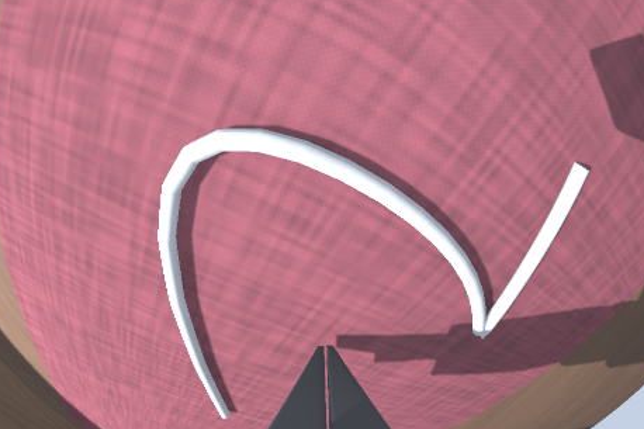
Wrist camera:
pixel <73, 62> lateral offset from the fingertips: left 2.9 inches
pixel <21, 289> left/right of gripper: left
pixel <21, 289> approach-axis distance ahead of gripper: 0.4 inches
